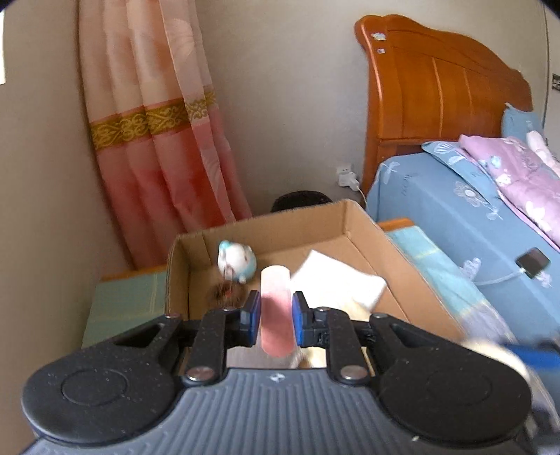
The distance from the camera to the spot at column 243, row 355 is 9 inches.
The camera sees the spot at column 147, row 41 at a depth of 15 inches.
Relative to the camera, the spot at column 391, row 294 sits at a depth of 11 inches.
Comparing how far the spot at column 90, row 139 and the spot at column 334, row 362 are from the camera, the nearer is the spot at column 334, row 362.
From where the picture was taken, the spot at column 119, row 121 is about 18 inches away.
From where the picture was taken, the spot at column 98, row 117 is about 17 inches away.
Taking depth into account, the spot at column 391, row 294 and the spot at column 98, row 117 are 25 inches apart.
Going straight from the spot at column 147, row 41 to the spot at column 334, row 362 covers 24 inches.
